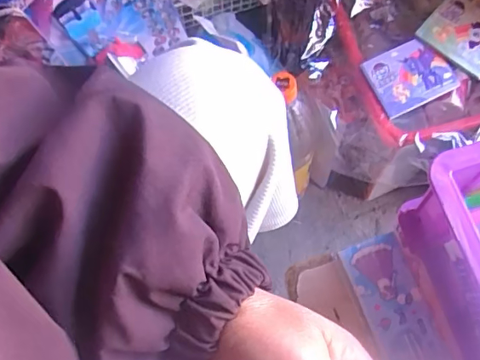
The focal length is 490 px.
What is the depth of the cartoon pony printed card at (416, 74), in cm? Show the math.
Opposite edges: (377, 98), (449, 63)
Real size ≈ 9.1 cm
Size in the image = √((449 - 377)² + (98 - 63)²) = 80 px
Distance from the camera = focal length · real size / size in the image = 490 · 9.1 / 80 = 55.7 cm
